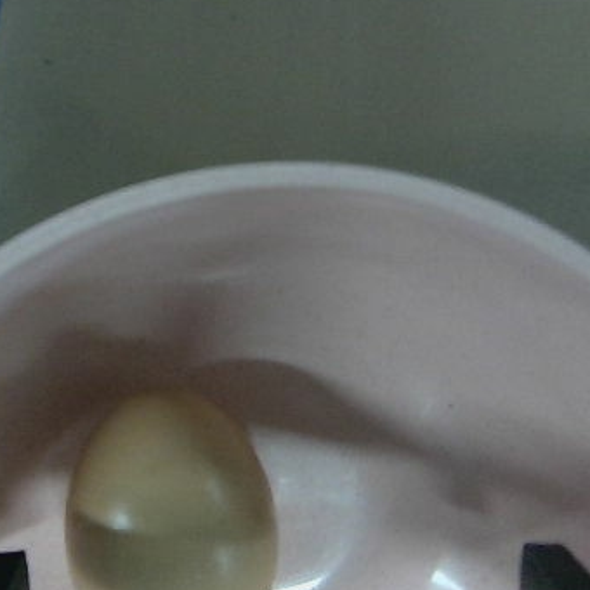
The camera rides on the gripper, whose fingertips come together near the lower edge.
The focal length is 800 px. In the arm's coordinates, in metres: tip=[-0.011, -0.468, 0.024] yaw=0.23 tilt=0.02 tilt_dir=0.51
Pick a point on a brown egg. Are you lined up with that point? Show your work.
Brown egg: pixel (170, 557)
Spot straight below the gripper: (268, 570)
Gap right in the image ≈ -0.019 m
Gap up in the image ≈ 0.008 m
Image right, in the arm's axes = (cos(yaw), sin(yaw)) = (cos(0.23), sin(0.23)) = (0.974, 0.228)
Image up, in the arm's axes = (-sin(yaw), cos(yaw)) = (-0.228, 0.974)
Move = gap right × image right + gap up × image up = -0.019 × (0.974, 0.228) + 0.008 × (-0.228, 0.974) = (-0.020, 0.003) m
New position = tip + move = (-0.011, -0.468) + (-0.020, 0.003) = (-0.031, -0.465) m
Length of the move = √((-0.020)² + 0.003²) = 0.02022 m
Lined up (within 0.02 m)? 0.02022 ≥ 0.02, so no
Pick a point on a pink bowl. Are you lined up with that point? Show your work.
Pink bowl: pixel (426, 314)
Spot straight below the gripper: (268, 570)
Gap right in the image ≈ 0.031 m
Gap up in the image ≈ 0.051 m
Image right, in the arm's axes = (cos(yaw), sin(yaw)) = (cos(0.23), sin(0.23)) = (0.974, 0.228)
Image up, in the arm's axes = (-sin(yaw), cos(yaw)) = (-0.228, 0.974)
Move = gap right × image right + gap up × image up = 0.031 × (0.974, 0.228) + 0.051 × (-0.228, 0.974) = (0.019, 0.057) m
New position = tip + move = (-0.011, -0.468) + (0.019, 0.057) = (0.008, -0.411) m
Length of the move = √(0.019² + 0.057²) = 0.060 m
Lined up (within 0.02 m)? 0.060 ≥ 0.02, so no
